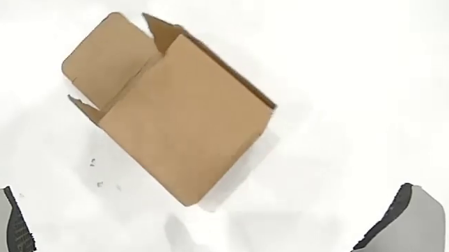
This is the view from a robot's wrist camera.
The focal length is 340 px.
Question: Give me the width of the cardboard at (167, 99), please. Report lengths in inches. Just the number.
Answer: 3.3

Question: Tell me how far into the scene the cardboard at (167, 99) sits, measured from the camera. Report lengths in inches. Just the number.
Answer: 8.4

